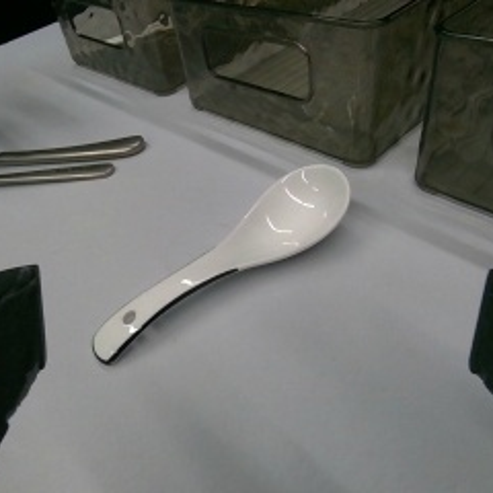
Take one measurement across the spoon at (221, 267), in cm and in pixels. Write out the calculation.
Actual size ≈ 13.4 cm
Opposite edges: (101, 358), (344, 176)
Size in pixels = √((344 - 101)² + (358 - 176)²) = 304 px
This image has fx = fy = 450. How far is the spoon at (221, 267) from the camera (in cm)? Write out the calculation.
Depth = focal length · actual size / size in pixels = 450 · 13.4 / 304 = 19.8 cm
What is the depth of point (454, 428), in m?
0.140
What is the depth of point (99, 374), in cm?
17.9
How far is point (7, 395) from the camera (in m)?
0.076
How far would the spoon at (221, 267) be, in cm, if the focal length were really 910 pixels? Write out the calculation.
Depth = focal length · actual size / size in pixels = 910 · 13.4 / 304 = 40.1 cm
